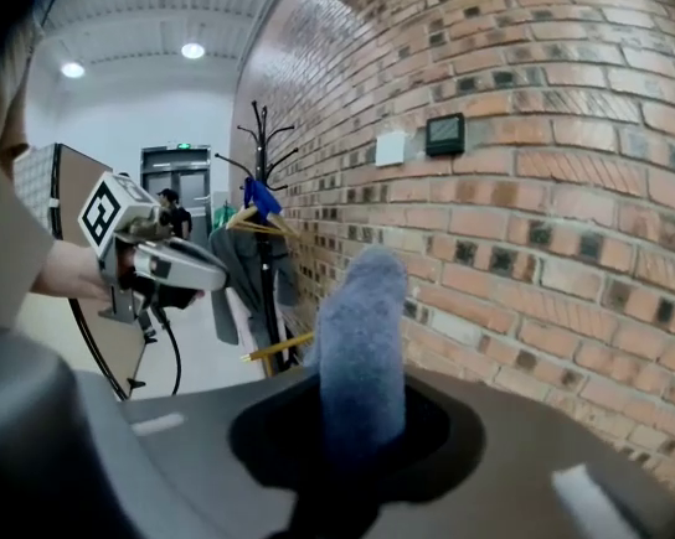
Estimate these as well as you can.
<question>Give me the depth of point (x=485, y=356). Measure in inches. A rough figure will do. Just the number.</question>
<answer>12</answer>
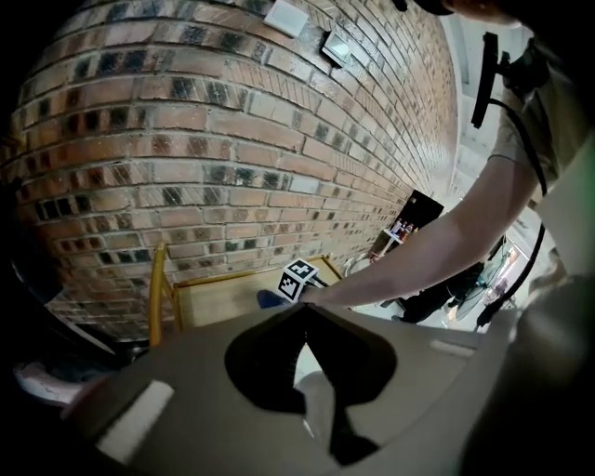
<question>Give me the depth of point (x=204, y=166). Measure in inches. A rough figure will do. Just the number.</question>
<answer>11</answer>
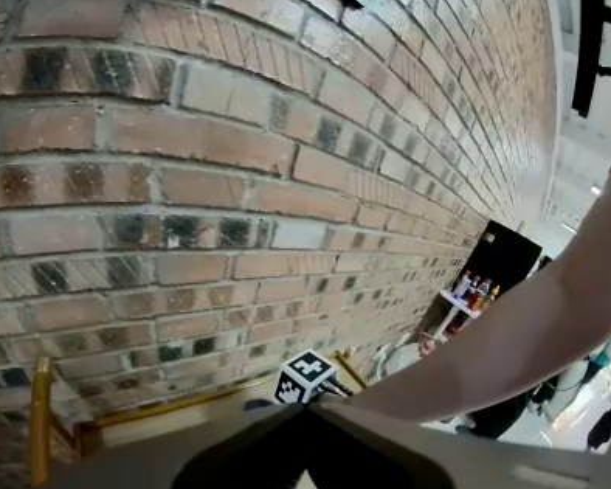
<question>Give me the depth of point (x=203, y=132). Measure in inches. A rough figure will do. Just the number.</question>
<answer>10</answer>
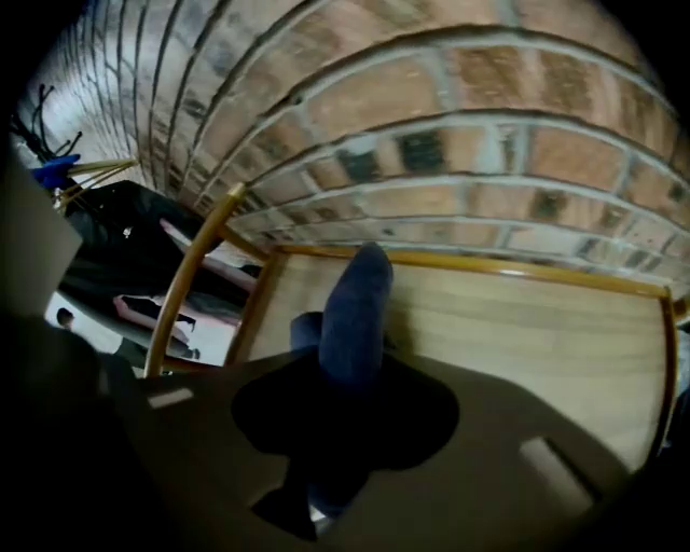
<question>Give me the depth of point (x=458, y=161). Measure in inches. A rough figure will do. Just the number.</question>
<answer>4</answer>
